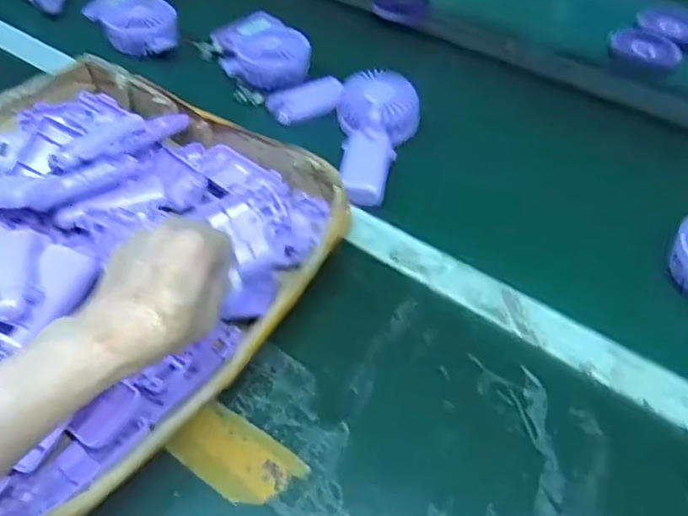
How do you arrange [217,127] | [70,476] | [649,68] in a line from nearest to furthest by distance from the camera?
[70,476], [217,127], [649,68]

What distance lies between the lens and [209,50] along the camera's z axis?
807mm

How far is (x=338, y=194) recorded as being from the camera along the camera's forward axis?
1.740ft

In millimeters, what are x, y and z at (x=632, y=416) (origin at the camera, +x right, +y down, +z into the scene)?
(213, 117, 452)

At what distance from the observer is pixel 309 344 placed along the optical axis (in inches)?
19.14

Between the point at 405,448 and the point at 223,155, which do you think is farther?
the point at 223,155

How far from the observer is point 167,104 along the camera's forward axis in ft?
2.049

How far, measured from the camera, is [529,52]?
34.80 inches

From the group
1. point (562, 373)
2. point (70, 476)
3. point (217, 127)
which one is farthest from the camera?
point (217, 127)

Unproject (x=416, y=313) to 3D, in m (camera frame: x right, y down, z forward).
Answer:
(0.060, 0.046, 0.512)

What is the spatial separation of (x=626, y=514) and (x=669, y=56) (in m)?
0.675

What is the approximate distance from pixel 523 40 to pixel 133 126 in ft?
1.926

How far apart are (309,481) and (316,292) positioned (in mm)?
160

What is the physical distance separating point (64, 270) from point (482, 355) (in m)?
0.331

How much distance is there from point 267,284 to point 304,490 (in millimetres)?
162

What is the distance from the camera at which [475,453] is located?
0.430 m

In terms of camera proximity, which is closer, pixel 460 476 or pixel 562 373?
pixel 460 476

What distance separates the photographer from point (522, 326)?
1.653 ft

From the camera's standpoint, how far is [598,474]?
0.424 metres

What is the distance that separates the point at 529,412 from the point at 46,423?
0.326 meters

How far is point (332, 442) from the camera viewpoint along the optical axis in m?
0.431

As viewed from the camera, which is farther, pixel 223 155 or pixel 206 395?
pixel 223 155

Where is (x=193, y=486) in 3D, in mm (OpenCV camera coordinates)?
(-100, 153, 409)
